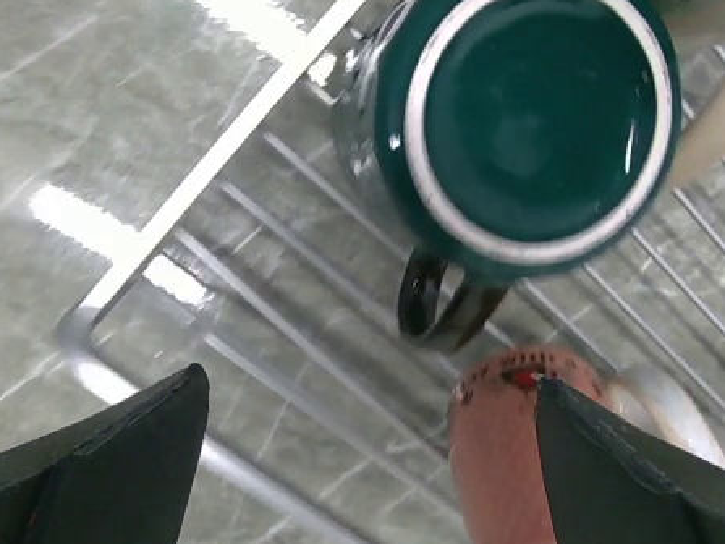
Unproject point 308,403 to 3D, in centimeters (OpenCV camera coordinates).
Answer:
(-2.6, 6.4, 30.7)

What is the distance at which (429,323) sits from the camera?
8.12 inches

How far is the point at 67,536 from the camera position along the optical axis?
88 millimetres

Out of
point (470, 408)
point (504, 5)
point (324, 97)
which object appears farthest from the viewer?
point (324, 97)

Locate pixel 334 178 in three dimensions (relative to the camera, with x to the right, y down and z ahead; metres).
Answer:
(-0.012, -0.040, 0.282)

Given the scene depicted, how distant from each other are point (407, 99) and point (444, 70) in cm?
1.1

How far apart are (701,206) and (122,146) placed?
269mm

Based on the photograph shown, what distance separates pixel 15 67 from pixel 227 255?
109 millimetres

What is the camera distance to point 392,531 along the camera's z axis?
33.0cm

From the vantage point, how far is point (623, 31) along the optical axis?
152mm

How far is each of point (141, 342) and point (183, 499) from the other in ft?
0.553

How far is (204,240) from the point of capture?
283 mm

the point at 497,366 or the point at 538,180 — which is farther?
the point at 497,366

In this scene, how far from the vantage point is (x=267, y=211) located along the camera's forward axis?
0.283 meters

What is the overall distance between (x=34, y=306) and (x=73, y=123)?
3.19 inches

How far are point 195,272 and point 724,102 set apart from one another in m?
0.214

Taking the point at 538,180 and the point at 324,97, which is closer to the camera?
the point at 538,180

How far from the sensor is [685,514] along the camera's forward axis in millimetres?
70

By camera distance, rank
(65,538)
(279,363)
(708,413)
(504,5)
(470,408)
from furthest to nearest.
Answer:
1. (708,413)
2. (279,363)
3. (470,408)
4. (504,5)
5. (65,538)

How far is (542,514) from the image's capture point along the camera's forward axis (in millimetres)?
189

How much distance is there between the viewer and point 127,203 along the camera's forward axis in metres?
0.276

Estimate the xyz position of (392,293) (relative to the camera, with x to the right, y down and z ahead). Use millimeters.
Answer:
(14, 11, 297)

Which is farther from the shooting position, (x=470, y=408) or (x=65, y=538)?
(x=470, y=408)
